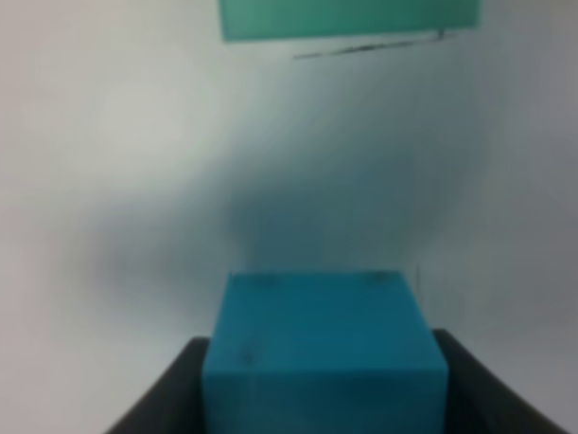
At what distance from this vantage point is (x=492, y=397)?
10.6cm

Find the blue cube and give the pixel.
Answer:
(323, 350)

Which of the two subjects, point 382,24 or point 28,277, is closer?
point 382,24

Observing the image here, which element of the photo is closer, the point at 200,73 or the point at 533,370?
the point at 533,370

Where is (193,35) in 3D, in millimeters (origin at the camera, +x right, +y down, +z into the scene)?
(-22, -42, 134)

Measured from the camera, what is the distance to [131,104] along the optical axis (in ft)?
0.46

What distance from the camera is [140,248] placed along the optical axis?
0.493 feet

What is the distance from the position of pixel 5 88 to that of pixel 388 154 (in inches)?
3.66

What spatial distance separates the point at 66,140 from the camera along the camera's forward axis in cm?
14.2

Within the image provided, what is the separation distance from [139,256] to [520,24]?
0.11 metres

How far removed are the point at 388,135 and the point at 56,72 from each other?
0.263 feet

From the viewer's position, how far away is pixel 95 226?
5.85 inches

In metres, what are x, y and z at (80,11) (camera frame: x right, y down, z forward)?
(-0.047, -0.047, 0.133)

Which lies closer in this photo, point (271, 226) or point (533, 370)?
point (533, 370)

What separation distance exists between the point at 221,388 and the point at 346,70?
0.08m

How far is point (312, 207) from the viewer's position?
0.15m

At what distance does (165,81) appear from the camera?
0.451ft

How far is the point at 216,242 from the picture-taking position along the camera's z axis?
0.15m

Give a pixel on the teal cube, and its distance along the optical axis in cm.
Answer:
(349, 10), 9.4 cm
